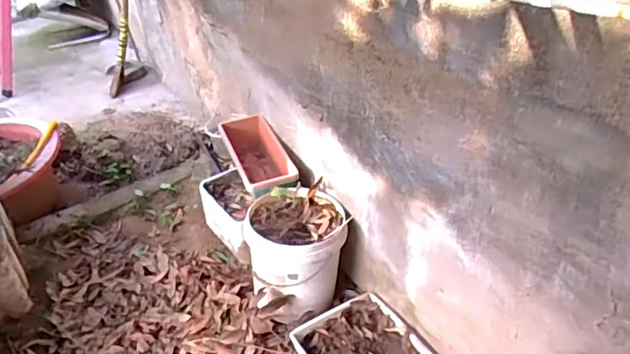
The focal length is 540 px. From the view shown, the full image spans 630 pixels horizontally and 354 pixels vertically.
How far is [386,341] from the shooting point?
61.94 inches

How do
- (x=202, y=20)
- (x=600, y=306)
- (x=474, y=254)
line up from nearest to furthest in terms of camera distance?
(x=600, y=306) < (x=474, y=254) < (x=202, y=20)

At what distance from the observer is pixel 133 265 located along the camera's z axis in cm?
208.1

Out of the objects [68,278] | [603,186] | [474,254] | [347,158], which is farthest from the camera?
[68,278]

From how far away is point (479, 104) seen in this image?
3.508 ft

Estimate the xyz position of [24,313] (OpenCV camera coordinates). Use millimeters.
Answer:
(-991, 467, 1844)

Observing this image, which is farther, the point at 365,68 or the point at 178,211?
the point at 178,211

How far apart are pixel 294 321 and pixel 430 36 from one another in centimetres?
95.9

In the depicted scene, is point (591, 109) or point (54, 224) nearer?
point (591, 109)

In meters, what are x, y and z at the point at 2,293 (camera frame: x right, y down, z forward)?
(-1.015, 0.380, 1.757)

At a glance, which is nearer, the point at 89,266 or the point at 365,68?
the point at 365,68

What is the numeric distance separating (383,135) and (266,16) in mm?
770

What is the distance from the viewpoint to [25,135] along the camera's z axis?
2632 mm

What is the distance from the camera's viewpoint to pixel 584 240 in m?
0.92

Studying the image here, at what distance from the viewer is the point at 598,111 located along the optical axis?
33.80 inches

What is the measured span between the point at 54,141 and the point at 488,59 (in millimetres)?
2174

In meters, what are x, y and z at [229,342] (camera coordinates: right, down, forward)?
(-0.243, 0.472, 1.538)

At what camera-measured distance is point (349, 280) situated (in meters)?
1.70

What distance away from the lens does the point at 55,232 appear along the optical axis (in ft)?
7.30

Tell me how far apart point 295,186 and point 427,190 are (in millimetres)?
609

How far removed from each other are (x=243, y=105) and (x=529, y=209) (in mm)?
1743

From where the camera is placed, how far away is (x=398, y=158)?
135.9 centimetres

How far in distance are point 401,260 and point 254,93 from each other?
105.1 centimetres
